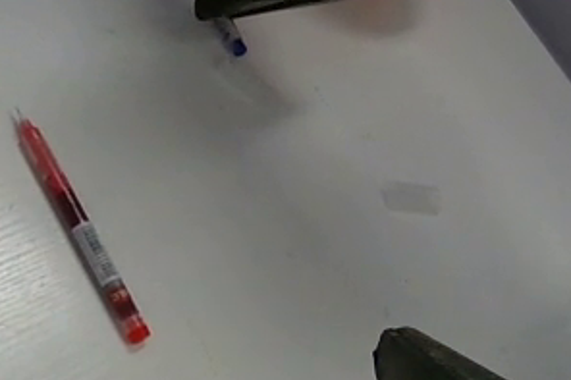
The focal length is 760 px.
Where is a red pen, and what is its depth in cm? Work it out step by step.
Pixel: (41, 157)
Opposite edges: (16, 109), (141, 342)
Apparent size = sqrt((141 - 16)^2 + (342 - 109)^2) = 264 px
Physical size: about 12.5 cm
Distance = focal length * physical size / apparent size = 760 * 12.5 / 264 = 36.0 cm
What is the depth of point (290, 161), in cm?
43.0
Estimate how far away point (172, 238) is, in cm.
36.5
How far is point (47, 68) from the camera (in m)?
0.376
